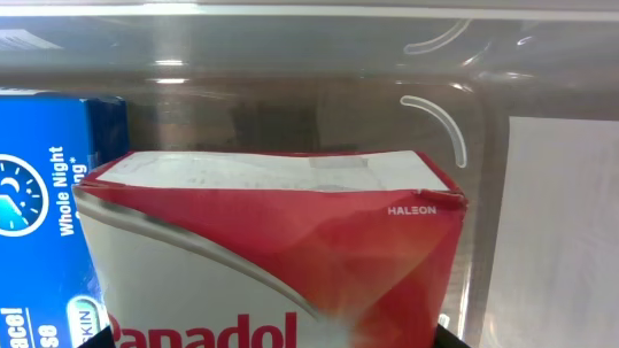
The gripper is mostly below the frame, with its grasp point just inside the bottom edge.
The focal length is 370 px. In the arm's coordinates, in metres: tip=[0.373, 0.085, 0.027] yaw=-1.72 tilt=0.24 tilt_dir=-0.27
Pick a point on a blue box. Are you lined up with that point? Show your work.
Blue box: pixel (9, 144)
Going straight down, the gripper lands at: (277, 337)
Offset right in the picture: about -0.064 m
Offset up in the picture: about 0.049 m
Picture right, in the arm's axes = (cos(yaw), sin(yaw)) = (cos(-1.72), sin(-1.72)) = (-0.149, -0.989)
Picture up, in the arm's axes = (-sin(yaw), cos(yaw)) = (0.989, -0.149)
Move = offset right * picture right + offset up * picture up = -0.064 * (-0.149, -0.989) + 0.049 * (0.989, -0.149) = (0.058, 0.056) m
Goal = tip + move = (0.373, 0.085) + (0.058, 0.056) = (0.431, 0.141) m
Length of the move = sqrt(0.058^2 + 0.056^2) = 0.081 m
Lined up (within 0.02 m)? 0.081 >= 0.02, so no
